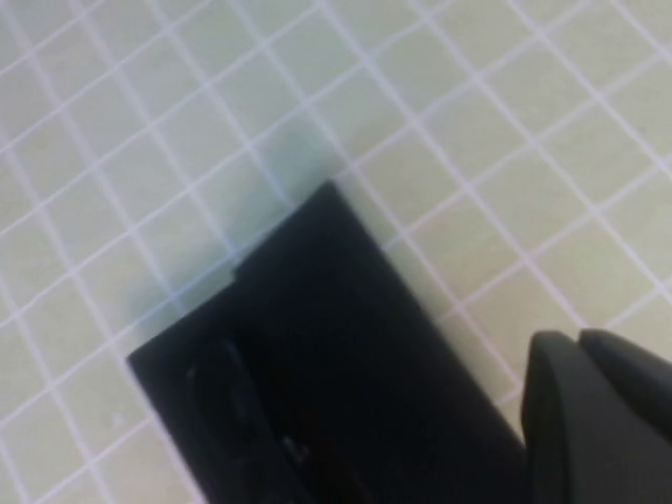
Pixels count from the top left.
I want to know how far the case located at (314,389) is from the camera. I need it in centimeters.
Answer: Around 28.5 cm.
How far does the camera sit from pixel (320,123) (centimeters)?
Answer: About 35.1 cm from the camera.
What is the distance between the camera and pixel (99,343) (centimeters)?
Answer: 34.4 cm, roughly.
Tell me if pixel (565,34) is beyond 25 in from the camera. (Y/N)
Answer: N
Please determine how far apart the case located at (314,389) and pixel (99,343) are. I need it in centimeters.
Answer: approx 13.2 cm
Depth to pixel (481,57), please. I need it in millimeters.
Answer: Somewhere near 342 mm.
